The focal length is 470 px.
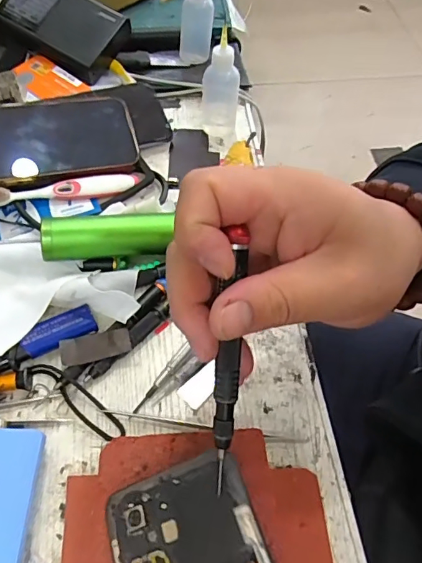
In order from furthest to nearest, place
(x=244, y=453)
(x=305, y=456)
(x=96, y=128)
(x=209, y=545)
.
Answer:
(x=96, y=128) → (x=305, y=456) → (x=244, y=453) → (x=209, y=545)

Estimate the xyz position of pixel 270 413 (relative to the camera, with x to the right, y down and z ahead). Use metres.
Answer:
(0.038, 0.087, 0.325)

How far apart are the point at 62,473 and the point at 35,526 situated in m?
0.031

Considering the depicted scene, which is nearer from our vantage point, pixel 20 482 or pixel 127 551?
pixel 127 551

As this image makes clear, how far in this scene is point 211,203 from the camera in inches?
7.74

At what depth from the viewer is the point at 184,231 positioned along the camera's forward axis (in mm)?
195

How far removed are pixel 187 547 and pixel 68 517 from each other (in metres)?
0.088

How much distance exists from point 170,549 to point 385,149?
170.2 cm

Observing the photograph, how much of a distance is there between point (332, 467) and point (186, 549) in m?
0.115

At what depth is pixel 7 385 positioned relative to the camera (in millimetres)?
314

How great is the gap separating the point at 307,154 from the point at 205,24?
1.249 m

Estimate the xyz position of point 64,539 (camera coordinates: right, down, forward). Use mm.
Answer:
(-84, 147, 274)

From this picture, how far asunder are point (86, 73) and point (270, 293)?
395mm

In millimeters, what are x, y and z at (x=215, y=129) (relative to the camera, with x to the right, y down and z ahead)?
(4, -156, 483)

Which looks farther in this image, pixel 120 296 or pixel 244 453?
pixel 120 296

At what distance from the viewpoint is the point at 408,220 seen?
250 mm

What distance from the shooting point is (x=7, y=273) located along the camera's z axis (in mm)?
360

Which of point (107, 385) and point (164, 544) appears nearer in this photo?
point (164, 544)

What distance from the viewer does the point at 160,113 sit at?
1.583 ft

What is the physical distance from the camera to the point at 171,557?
233 millimetres

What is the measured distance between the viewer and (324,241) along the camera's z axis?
21.2 centimetres

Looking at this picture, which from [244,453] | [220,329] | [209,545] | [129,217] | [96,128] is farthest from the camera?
[96,128]

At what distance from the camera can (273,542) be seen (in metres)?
0.256
